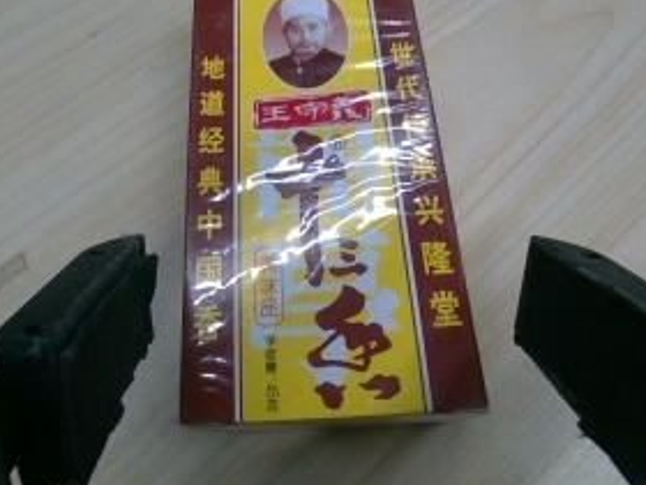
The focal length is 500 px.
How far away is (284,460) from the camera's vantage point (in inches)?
4.61

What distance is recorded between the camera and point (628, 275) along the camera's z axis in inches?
3.14

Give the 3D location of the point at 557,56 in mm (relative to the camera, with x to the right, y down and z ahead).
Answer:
(71, -57, 156)

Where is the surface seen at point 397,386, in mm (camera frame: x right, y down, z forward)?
(15, 28, 100)

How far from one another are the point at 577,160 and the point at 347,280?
0.081 metres

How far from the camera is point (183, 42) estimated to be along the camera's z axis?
6.37 inches

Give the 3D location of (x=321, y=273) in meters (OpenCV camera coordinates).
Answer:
(0.000, 0.007, 0.108)

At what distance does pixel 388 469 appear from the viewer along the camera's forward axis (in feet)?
0.382

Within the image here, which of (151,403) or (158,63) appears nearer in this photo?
(151,403)

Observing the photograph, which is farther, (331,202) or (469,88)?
(469,88)

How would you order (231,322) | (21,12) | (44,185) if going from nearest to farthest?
(231,322) → (44,185) → (21,12)

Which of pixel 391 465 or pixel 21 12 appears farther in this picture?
pixel 21 12

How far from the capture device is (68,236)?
0.453ft

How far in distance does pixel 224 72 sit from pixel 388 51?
1.66 inches

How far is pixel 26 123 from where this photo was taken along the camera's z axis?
0.152 meters

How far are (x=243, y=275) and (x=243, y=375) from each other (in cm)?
2.1

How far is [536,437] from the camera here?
0.118m

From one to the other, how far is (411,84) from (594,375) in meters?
0.077

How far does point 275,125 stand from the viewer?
120 mm

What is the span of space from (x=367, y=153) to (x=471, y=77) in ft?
0.192

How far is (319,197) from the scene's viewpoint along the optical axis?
11.4 centimetres

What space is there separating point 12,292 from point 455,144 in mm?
131

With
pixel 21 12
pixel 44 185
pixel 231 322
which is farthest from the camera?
pixel 21 12
